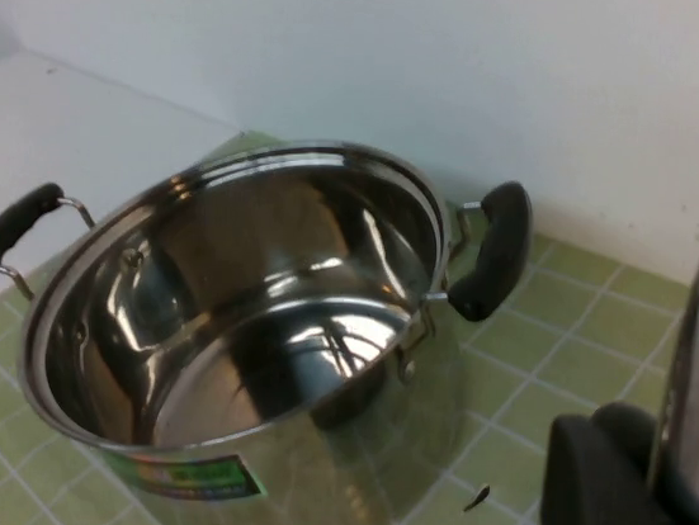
Give me the depth of the surface at (130, 348). Answer in centimeters.
47.4 centimetres
which is nearer, the surface at (421, 254) or the surface at (52, 42)
the surface at (421, 254)
Does the surface at (482, 129) or the surface at (442, 264) sit farther from the camera?
the surface at (482, 129)
What's the camera depth reading for the surface at (614, 447), in centimeters?
10.3 centimetres
How far back from the lens is the surface at (269, 161), in centimeters?
47.9 centimetres
